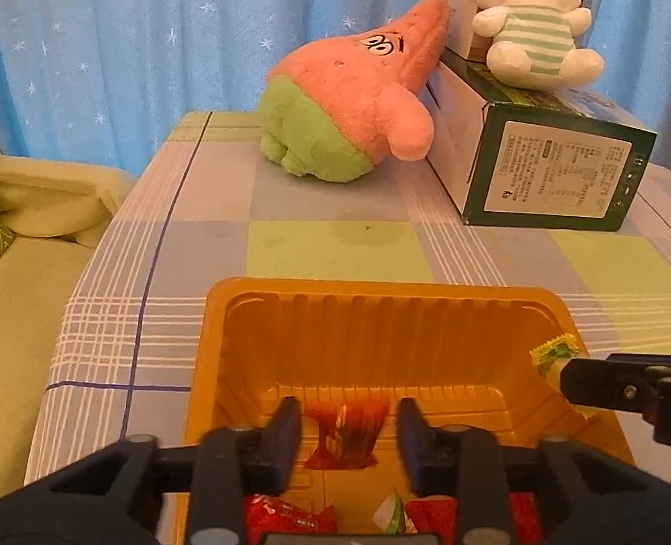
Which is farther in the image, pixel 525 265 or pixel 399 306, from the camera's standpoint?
pixel 525 265

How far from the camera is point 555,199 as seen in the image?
16.61 inches

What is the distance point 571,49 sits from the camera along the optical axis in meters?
0.353

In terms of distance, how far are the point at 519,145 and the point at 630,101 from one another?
0.502 m

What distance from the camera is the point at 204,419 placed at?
7.44 inches

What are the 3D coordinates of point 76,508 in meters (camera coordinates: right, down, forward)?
(-0.043, 0.038, 0.060)

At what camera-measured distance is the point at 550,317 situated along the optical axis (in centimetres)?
26.3

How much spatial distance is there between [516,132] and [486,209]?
0.268 ft

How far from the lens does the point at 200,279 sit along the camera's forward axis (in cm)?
34.7

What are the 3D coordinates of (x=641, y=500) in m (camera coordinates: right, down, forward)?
(0.051, 0.038, 0.058)

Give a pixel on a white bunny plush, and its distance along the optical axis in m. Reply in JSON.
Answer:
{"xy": [532, 20], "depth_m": 0.345}

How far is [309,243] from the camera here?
0.392 m

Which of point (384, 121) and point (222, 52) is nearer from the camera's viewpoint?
point (384, 121)

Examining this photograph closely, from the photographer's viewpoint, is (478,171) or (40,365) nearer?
(478,171)

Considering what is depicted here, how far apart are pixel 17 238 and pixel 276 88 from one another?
2.659ft

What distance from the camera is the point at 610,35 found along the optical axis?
624mm

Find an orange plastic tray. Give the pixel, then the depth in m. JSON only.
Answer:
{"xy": [389, 312], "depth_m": 0.262}

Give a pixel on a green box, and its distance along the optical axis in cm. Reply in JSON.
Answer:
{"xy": [544, 157], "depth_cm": 39.1}

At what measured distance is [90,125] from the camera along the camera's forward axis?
3.046 feet

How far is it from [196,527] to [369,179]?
444 millimetres

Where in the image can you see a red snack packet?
[348,437]
